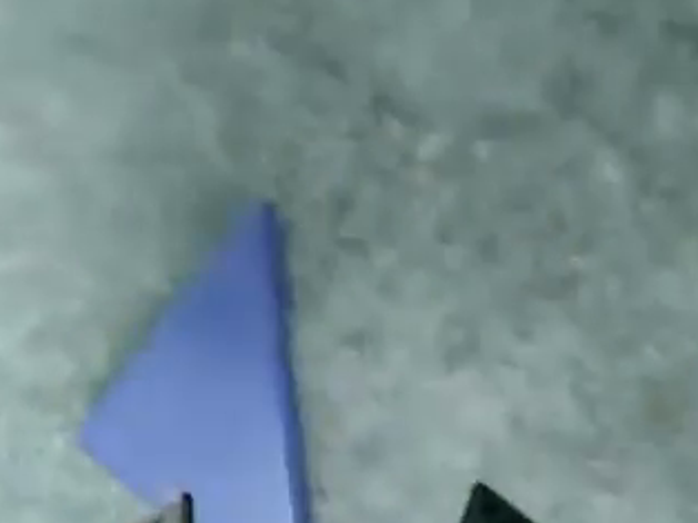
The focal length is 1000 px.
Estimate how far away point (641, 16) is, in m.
0.135
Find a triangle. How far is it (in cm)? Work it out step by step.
Position in the image: (218, 412)
Edges: (80, 432), (299, 411)
Size in pixels = √((299 - 80)² + (432 - 411)²) = 220 px
Physical size ≈ 3.5 cm
Depth = focal length × physical size / size in pixels = 1000 × 3.5 / 220 = 15.9 cm
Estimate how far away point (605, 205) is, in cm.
14.2
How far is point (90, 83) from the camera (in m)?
0.149
